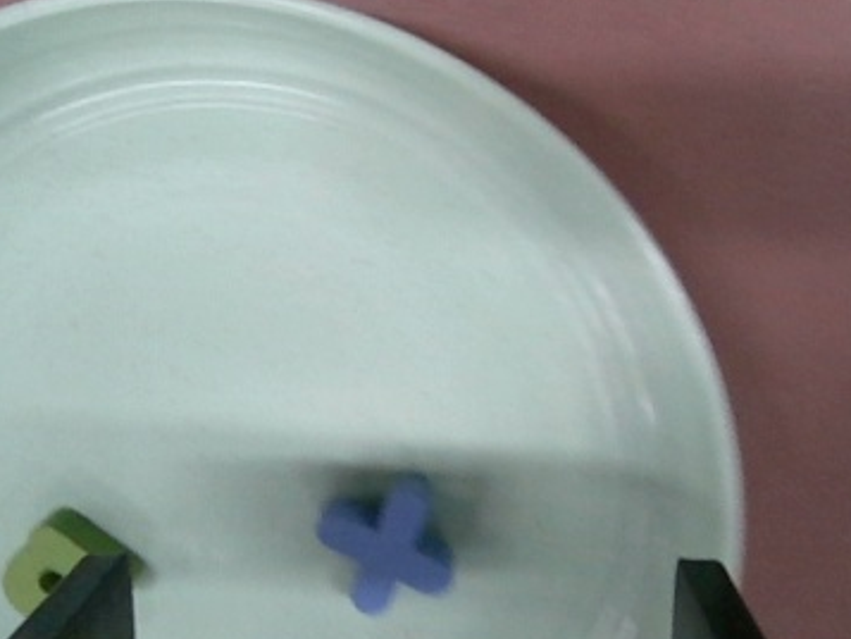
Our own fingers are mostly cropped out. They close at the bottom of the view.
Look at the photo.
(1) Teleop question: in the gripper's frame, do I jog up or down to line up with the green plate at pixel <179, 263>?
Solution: Up
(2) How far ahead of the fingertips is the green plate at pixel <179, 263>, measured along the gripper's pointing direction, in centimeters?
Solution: Approx. 2.8cm
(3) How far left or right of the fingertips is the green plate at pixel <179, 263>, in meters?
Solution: Left 0.046m
